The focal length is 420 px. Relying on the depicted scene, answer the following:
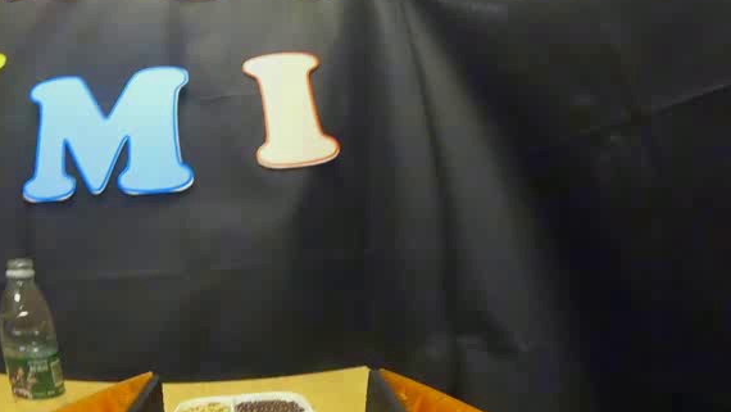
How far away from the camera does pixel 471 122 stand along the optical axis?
72.2 centimetres

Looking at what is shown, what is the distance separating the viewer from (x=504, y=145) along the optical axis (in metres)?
0.678

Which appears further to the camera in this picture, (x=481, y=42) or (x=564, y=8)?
(x=481, y=42)

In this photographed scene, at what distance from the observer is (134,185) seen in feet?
2.238

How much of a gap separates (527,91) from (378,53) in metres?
0.363

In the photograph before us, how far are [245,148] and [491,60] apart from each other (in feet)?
1.595

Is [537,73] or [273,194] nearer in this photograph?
[537,73]

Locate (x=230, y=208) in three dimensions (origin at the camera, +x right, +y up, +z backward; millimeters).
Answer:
(-243, -5, -731)

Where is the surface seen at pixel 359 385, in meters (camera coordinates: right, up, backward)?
(0.002, -0.262, -0.496)

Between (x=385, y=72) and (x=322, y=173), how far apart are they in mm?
276

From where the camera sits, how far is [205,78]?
2.507 ft

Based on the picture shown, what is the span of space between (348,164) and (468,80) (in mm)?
298

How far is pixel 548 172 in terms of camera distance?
0.603m

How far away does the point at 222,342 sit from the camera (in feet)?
2.250

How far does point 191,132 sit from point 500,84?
56.8cm

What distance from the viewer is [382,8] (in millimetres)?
850

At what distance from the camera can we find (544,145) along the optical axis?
0.603m

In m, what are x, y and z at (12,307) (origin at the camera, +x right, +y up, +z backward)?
(-0.345, -0.119, -0.299)

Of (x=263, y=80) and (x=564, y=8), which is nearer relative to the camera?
(x=564, y=8)

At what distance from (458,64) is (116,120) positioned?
0.668 m

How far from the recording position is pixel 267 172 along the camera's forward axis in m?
0.764
